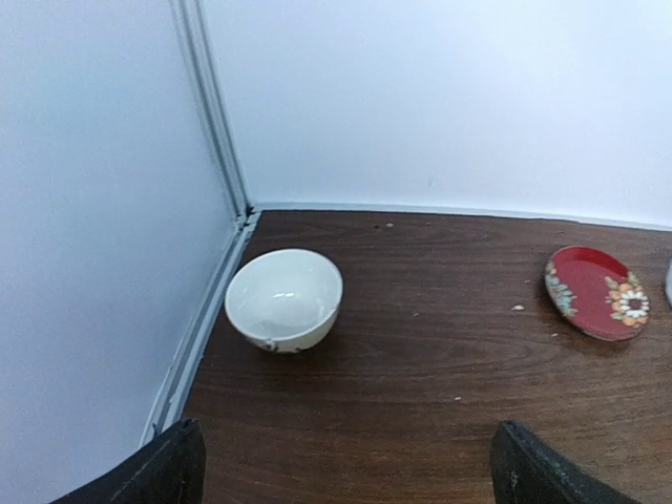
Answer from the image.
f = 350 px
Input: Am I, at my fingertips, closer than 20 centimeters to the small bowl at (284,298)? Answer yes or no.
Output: no
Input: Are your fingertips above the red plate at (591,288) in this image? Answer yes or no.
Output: No.
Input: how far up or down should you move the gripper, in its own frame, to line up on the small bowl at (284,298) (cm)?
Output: It's 10.8 centimeters down.
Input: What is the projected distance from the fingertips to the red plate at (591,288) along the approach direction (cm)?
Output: Estimated 27.6 centimeters.
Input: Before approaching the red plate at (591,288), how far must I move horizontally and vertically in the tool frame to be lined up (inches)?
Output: You'd move 12.5 inches right and 4.0 inches down.
